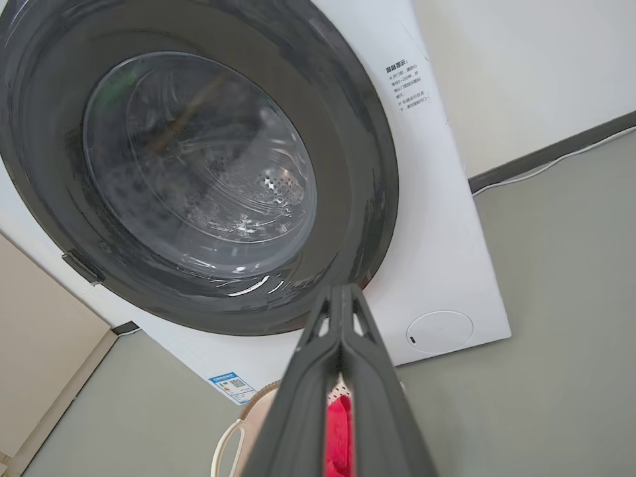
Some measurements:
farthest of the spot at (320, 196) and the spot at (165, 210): The spot at (165, 210)
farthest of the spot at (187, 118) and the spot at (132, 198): The spot at (132, 198)
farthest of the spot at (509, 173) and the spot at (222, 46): The spot at (509, 173)
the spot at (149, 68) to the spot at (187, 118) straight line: 6.3 cm
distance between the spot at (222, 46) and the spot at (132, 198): 25.9 cm
